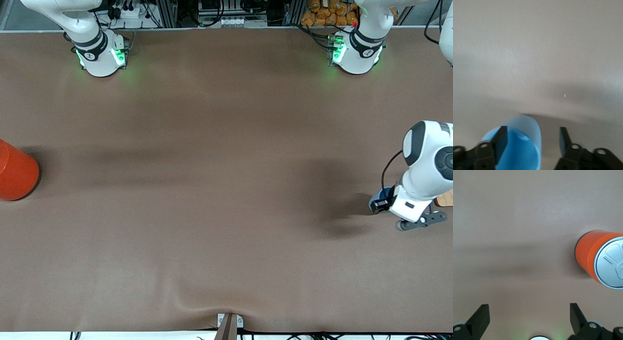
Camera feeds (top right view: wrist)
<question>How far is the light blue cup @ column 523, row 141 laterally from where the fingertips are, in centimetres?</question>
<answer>left: 2.5</answer>
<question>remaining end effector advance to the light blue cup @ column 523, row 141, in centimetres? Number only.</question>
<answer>9.6</answer>
